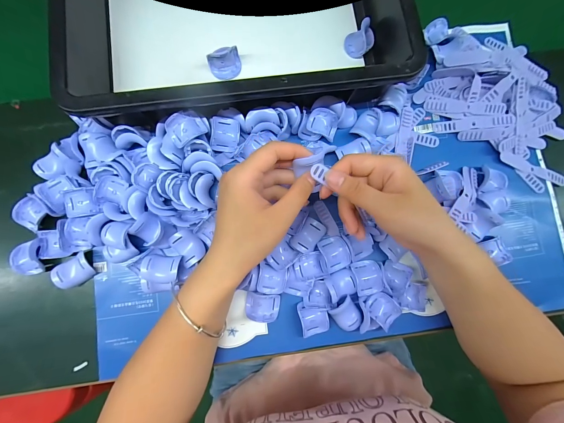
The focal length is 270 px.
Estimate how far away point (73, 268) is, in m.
0.281
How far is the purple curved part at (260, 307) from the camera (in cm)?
29.5
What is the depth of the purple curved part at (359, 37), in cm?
32.2
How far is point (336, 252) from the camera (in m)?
0.296
